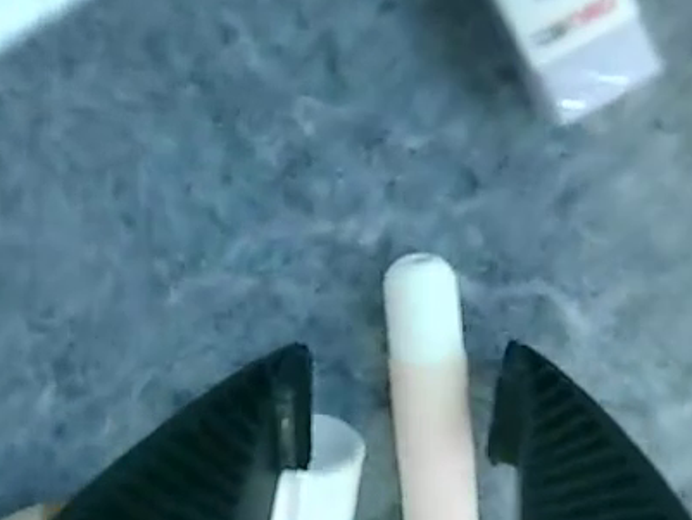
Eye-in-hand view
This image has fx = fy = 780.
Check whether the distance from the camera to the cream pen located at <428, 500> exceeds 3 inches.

Yes

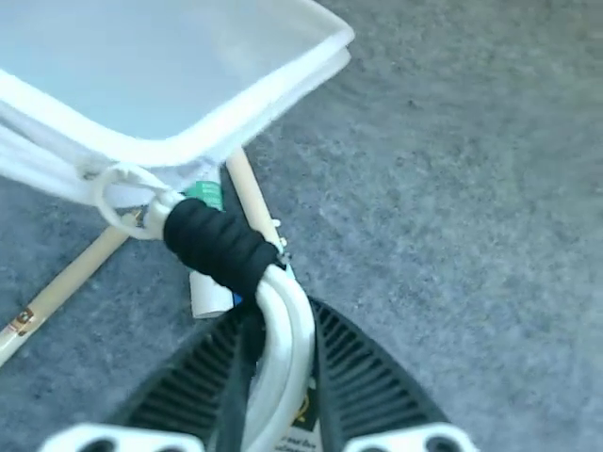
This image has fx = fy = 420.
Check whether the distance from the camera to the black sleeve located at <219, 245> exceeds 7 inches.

No

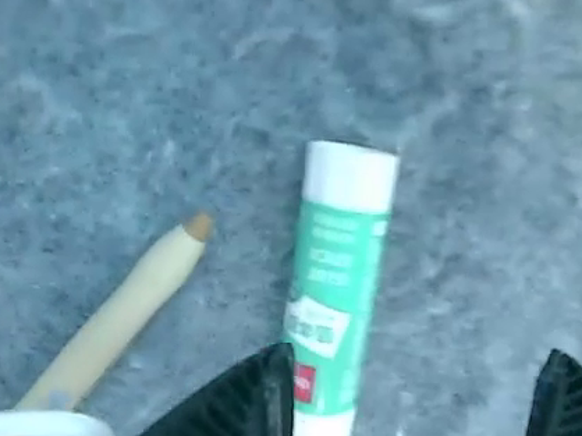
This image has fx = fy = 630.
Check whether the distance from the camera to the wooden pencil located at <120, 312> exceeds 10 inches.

No

